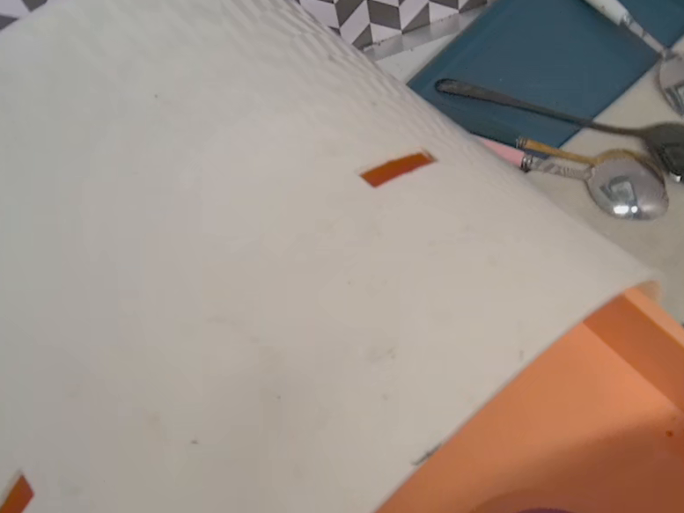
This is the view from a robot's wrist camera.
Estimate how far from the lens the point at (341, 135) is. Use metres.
0.161m.
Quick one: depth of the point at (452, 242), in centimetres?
13.7cm.
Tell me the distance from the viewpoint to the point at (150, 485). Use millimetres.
111mm.
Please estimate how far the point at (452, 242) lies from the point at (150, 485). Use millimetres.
81mm.
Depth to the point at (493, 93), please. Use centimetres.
47.1cm.
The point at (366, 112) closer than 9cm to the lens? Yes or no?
No.
